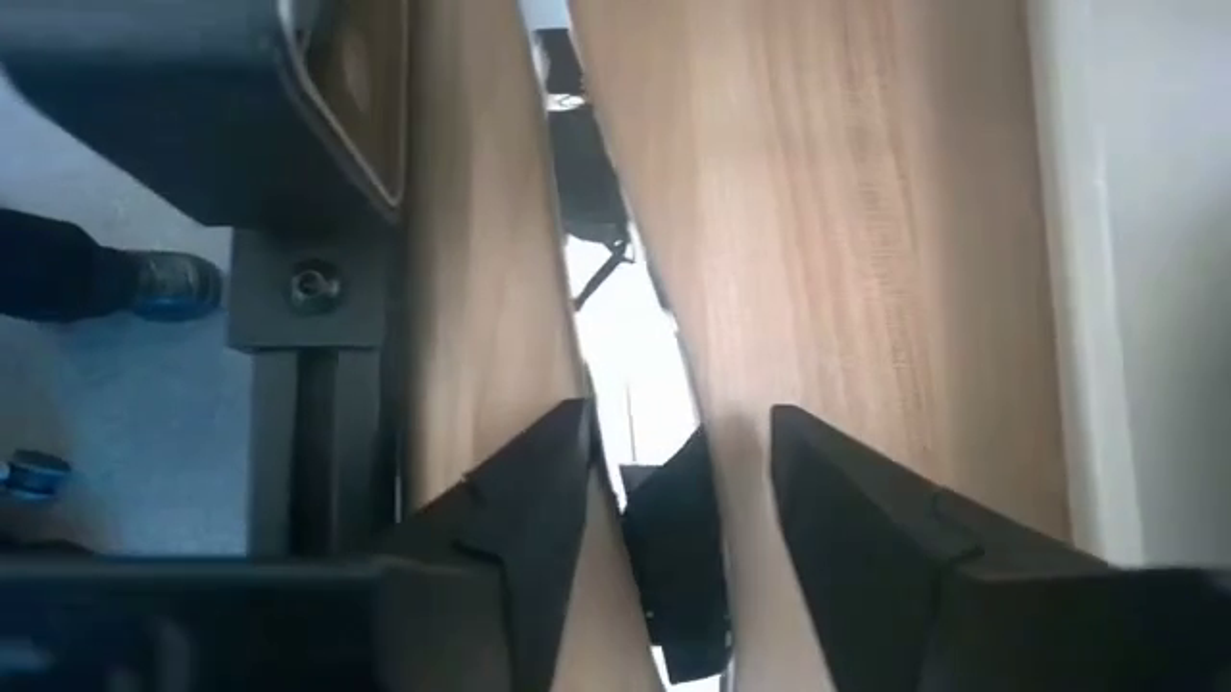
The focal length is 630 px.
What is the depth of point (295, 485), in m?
0.095
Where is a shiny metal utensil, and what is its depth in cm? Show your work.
Position in the image: (656, 452)
Endpoints: (589, 369), (679, 347)
Size in the image = sqrt((679 - 589)^2 + (369 - 347)^2) = 93 px
Physical size: about 1.7 cm
Depth = focal length * physical size / size in the image = 630 * 1.7 / 93 = 11.5 cm
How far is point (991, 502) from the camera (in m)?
0.118
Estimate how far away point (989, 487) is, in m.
0.119
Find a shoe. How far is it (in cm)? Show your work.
Position in the image: (177, 277)
Endpoints: (176, 252), (176, 320)
Size in the image = 320 - 252 = 68 px
Physical size: about 1.1 cm
Depth = focal length * physical size / size in the image = 630 * 1.1 / 68 = 10.2 cm
